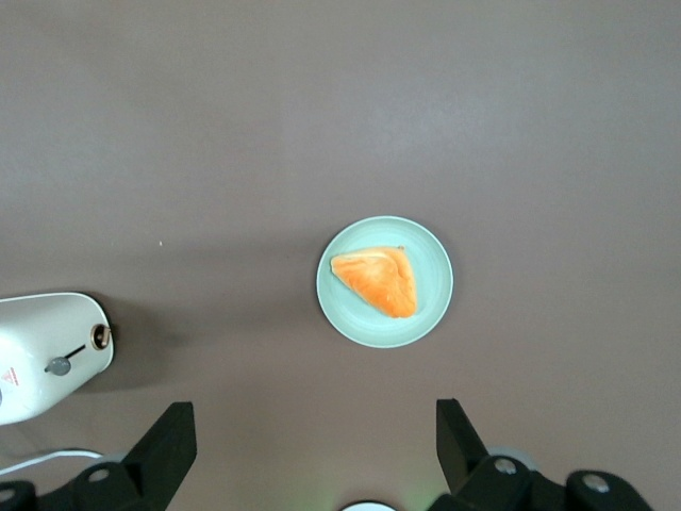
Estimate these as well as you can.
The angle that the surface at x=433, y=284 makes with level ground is 4°.
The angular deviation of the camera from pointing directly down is 11°.
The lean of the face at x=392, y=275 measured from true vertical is 69°.
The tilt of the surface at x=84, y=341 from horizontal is 88°.
